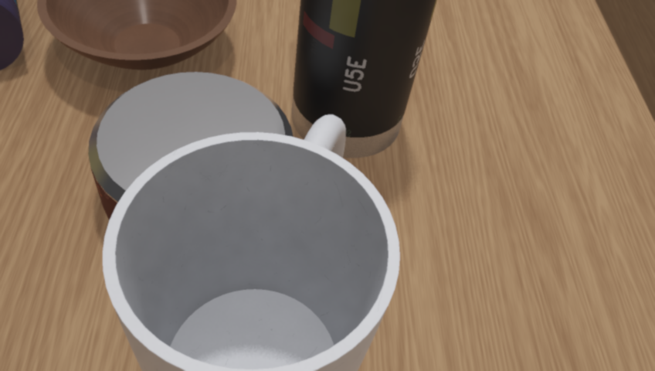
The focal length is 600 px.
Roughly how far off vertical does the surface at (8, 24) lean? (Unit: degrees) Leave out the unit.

0

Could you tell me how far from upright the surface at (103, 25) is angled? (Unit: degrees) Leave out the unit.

50

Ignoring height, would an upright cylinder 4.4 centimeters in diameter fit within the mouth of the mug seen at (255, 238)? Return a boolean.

true

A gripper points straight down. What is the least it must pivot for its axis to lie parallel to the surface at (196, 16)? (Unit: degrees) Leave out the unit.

48

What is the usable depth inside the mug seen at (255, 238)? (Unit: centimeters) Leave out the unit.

8.5

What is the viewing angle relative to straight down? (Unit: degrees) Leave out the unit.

39

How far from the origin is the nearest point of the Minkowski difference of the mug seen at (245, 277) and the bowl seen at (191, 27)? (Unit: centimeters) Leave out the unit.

9.5

